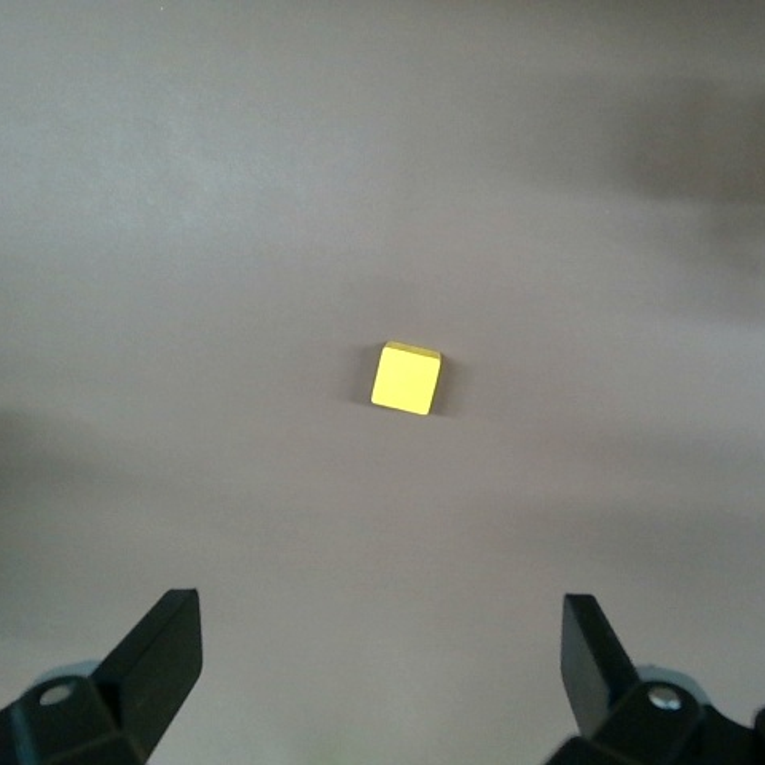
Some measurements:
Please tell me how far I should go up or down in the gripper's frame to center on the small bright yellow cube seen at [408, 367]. 33mm up.
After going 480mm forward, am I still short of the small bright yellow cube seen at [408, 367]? Nope.
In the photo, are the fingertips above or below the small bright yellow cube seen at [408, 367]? Below.
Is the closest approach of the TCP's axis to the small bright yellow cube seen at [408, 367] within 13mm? Nope.
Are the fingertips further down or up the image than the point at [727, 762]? Up.
